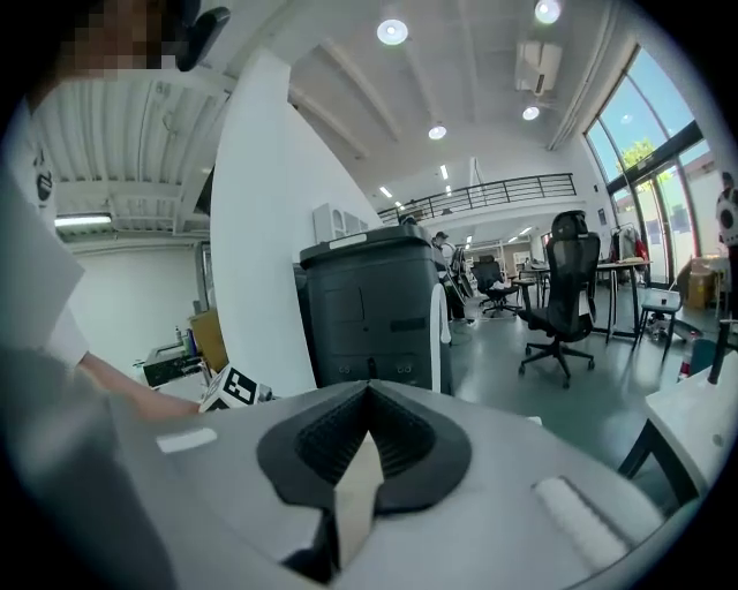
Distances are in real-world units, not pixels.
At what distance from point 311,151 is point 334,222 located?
1.213 m

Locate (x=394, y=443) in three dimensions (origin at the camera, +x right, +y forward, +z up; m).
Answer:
(0.013, 0.077, -0.079)

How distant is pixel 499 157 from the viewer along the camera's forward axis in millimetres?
3592

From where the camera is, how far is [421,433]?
0.061 meters

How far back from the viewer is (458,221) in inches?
189.62

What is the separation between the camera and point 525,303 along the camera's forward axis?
1.069m

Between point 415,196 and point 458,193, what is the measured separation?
1484 mm

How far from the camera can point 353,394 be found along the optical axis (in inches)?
3.50

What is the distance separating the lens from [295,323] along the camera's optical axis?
605 mm

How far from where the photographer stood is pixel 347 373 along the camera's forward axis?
618 mm

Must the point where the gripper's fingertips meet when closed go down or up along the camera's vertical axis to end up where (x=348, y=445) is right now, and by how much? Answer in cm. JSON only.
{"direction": "down", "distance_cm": 3.3}

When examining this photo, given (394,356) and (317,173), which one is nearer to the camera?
(394,356)

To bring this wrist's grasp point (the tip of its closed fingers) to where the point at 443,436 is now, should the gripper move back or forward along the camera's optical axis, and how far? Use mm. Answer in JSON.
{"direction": "back", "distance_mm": 56}

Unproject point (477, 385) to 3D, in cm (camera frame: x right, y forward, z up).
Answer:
(82.8, 112.5, -68.1)

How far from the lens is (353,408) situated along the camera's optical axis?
8.8cm

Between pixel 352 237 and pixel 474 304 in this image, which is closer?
pixel 352 237

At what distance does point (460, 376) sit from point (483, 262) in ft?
8.578

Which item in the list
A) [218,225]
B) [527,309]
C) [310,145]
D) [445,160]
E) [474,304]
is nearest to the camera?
[218,225]

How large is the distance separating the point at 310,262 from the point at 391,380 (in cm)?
51.6

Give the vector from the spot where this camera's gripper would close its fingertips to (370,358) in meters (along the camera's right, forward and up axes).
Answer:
(0.010, 0.486, -0.166)

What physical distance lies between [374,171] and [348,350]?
613.0 cm

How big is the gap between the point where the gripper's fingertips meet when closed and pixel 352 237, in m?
0.468

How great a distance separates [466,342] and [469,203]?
4716mm

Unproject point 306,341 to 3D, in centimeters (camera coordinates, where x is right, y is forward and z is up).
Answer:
(-24.4, 63.5, -17.3)

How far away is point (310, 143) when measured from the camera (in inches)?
75.56

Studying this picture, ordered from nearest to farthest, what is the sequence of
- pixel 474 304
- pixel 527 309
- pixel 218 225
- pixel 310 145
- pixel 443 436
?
1. pixel 443 436
2. pixel 218 225
3. pixel 527 309
4. pixel 310 145
5. pixel 474 304

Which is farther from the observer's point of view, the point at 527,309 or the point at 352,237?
the point at 527,309
